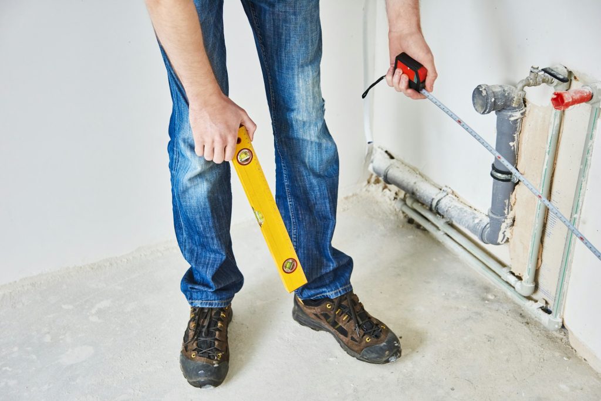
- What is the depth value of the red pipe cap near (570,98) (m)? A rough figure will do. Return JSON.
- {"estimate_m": 1.90}
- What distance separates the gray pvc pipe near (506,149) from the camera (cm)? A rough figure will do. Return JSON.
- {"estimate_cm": 215}
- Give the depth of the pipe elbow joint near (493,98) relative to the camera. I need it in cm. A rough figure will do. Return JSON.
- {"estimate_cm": 203}
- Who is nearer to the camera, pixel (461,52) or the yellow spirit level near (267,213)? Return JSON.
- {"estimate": "yellow spirit level near (267,213)"}
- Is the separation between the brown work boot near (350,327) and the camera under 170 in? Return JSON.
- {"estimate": true}
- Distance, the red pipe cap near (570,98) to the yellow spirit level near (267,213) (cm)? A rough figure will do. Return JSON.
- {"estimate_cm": 69}
